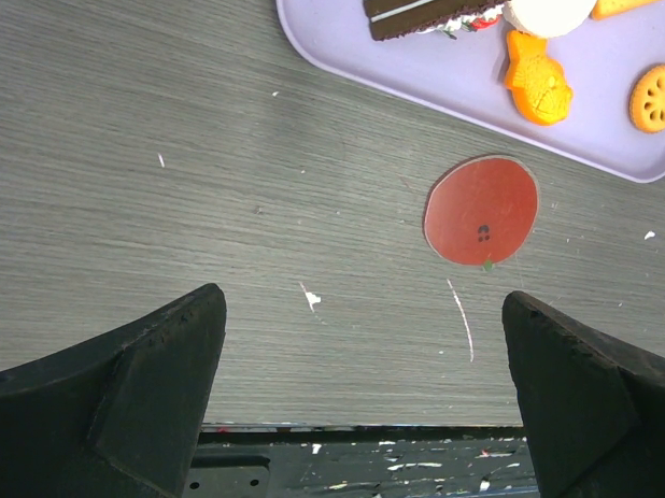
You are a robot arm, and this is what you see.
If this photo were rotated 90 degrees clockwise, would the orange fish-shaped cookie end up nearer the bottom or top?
bottom
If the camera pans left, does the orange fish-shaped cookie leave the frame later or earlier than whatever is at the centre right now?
earlier
